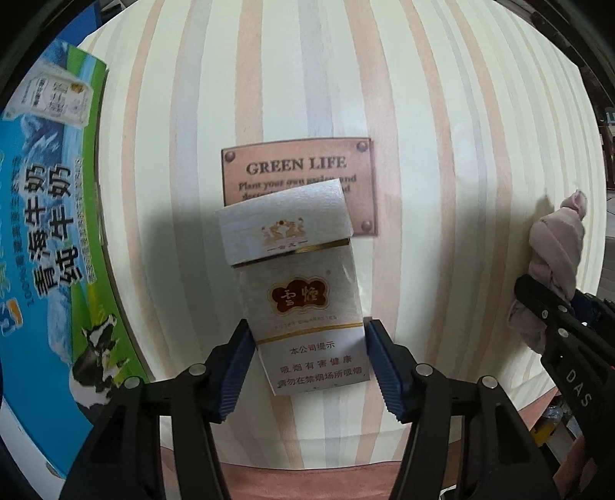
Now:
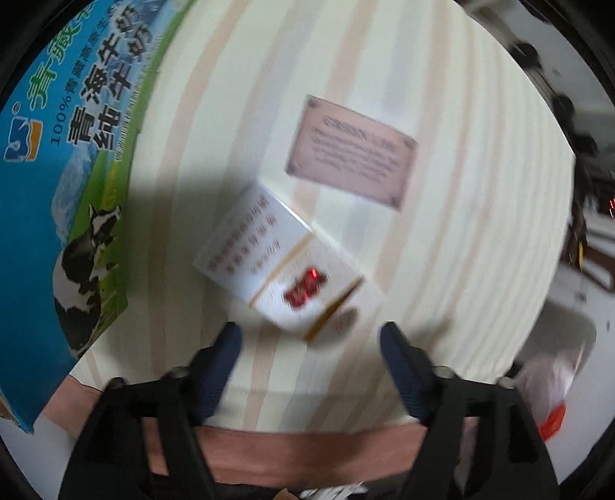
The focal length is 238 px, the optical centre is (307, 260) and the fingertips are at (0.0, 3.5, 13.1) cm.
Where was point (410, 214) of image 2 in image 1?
[395, 232]
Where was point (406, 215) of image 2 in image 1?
[389, 236]
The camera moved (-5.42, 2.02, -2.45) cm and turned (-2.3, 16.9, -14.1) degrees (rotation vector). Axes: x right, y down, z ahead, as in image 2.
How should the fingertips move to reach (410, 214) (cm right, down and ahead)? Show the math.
Same point in image 1: (395, 232)
Lens distortion: small
Corrected for the turn = (395, 232) rotated by (2.3, -16.9, 14.1) degrees = (327, 237)
Parallax in x = 327 - 410 = -83 px
Pixels from centre = 327 - 307 = 20 px
Depth = (focal length * move right - pixels from centre * move ahead) / parallax = (238 * (-5.42) - 20 * (-2.45)) / (-83) = (-1289.96 - (-49)) / (-83) = -1240.96 / (-83) = 15.0 cm
Right of the camera ≈ 7.0 cm
Down from the camera ≈ -3.2 cm
Offset = (right, down, depth) - fingertips = (7.0, -3.2, 15.0) - (0.0, 3.5, 13.1) = (7.0, -6.7, 1.9) cm
Between the fingers? no
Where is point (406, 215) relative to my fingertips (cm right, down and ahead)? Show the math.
Same point in image 1: (389, 236)
Lens distortion: small
Corrected for the turn = (389, 236) rotated by (2.3, -16.9, 14.1) degrees = (321, 239)
Parallax in x = 321 - 406 = -85 px
Pixels from centre = 321 - 307 = 14 px
Depth = (focal length * move right - pixels from centre * move ahead) / parallax = (238 * (-5.42) - 14 * (-2.45)) / (-85) = (-1289.96 - (-34.3)) / (-85) = -1255.66 / (-85) = 14.8 cm
Right of the camera ≈ 6.6 cm
Down from the camera ≈ -3.0 cm
Offset = (right, down, depth) - fingertips = (6.6, -3.0, 14.8) - (0.0, 3.5, 13.1) = (6.6, -6.5, 1.7) cm
Between the fingers? no
